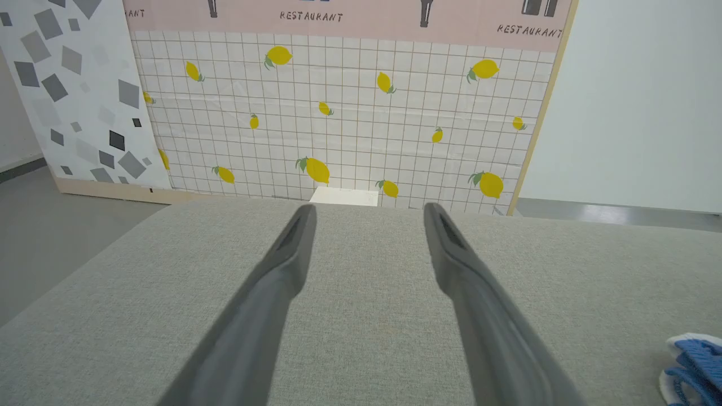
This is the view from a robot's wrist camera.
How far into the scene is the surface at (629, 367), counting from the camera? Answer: 21.0 centimetres
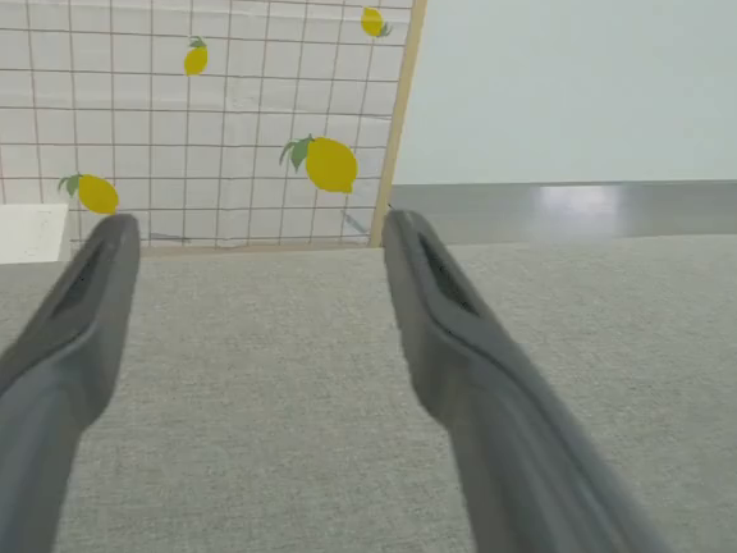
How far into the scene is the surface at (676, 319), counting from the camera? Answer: 40.6 centimetres
